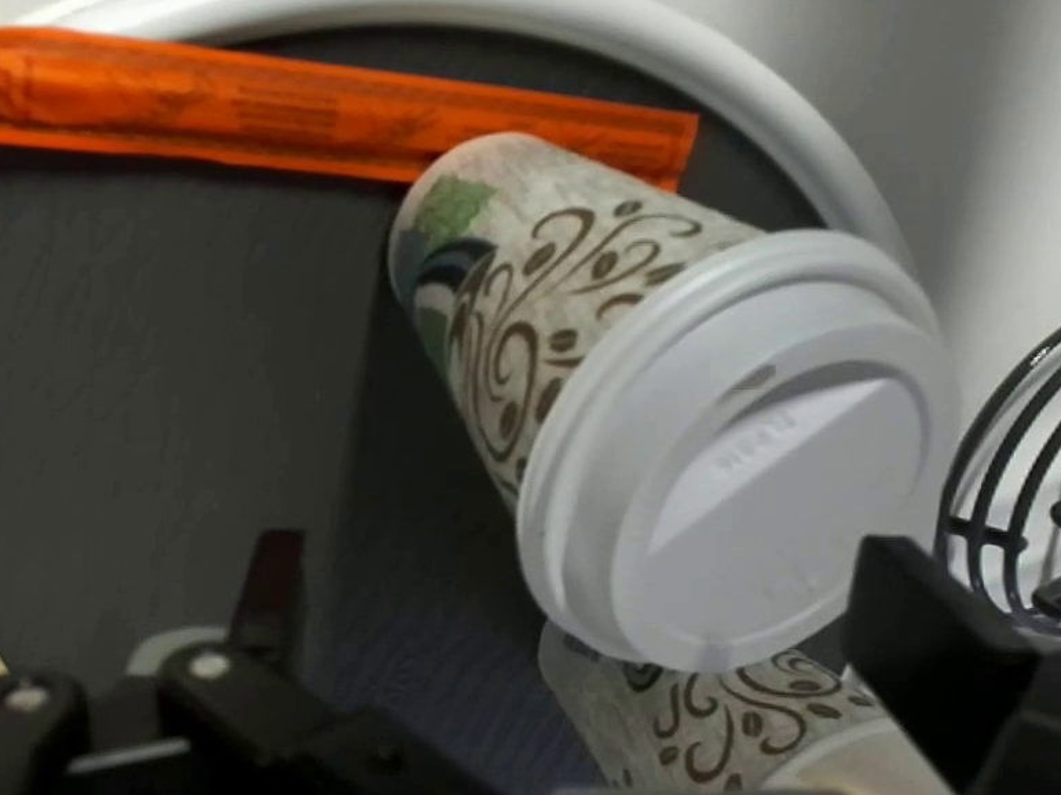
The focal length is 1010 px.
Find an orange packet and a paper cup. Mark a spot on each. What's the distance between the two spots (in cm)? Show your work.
Orange packet: pixel (22, 85), depth ≈ 21.4 cm
Paper cup: pixel (694, 367), depth ≈ 16.5 cm
Gap across the image ≈ 14.3 cm
Depth gap = 21.4 − 16.5 = 4.9 cm
Distance = √(gap across the image² + depth gap²) = √(14.3² + 4.9²) = 15.1 cm
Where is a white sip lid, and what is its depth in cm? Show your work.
Position in the image: (743, 447)
Edge pixels: (555, 620), (924, 296)
Span in the image = √((924 − 555)² + (620 − 296)²) = 491 px
Physical span ≈ 8.8 cm
Distance = focal length × physical span / span in the image = 1010 × 8.8 / 491 = 18.1 cm
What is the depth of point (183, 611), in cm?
30.0
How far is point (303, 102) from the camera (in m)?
0.24
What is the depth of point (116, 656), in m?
0.30
